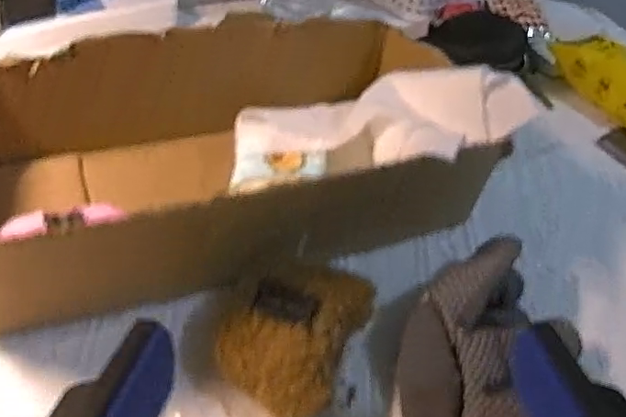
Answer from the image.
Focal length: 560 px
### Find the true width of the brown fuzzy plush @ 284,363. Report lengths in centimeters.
5.0 cm.

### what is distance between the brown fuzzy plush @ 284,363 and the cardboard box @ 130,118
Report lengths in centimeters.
17.2 cm.

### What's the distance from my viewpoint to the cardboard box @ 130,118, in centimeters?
29.8 cm.

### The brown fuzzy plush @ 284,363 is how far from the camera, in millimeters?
198 mm.

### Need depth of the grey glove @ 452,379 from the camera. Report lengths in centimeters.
21.4 cm.

